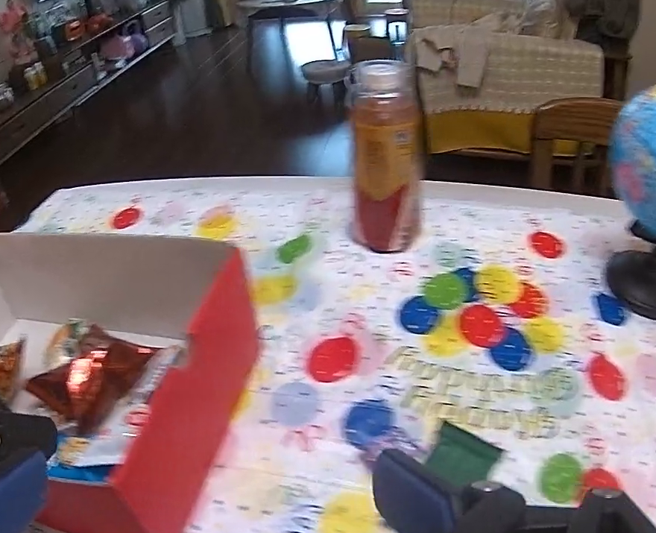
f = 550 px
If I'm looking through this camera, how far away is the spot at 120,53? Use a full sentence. In this image, the depth of the spot at 120,53 is roughly 135.0 inches.
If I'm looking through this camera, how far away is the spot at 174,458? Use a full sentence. In this image, the depth of the spot at 174,458 is roughly 12.4 inches.
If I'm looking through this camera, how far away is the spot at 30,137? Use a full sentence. In this image, the depth of the spot at 30,137 is roughly 101.6 inches.
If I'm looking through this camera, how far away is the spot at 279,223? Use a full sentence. In this image, the depth of the spot at 279,223 is roughly 24.6 inches.
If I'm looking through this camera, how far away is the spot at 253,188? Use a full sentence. In this image, the depth of the spot at 253,188 is roughly 27.3 inches.
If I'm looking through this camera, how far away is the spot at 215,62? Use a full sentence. In this image, the depth of the spot at 215,62 is roughly 148.2 inches.
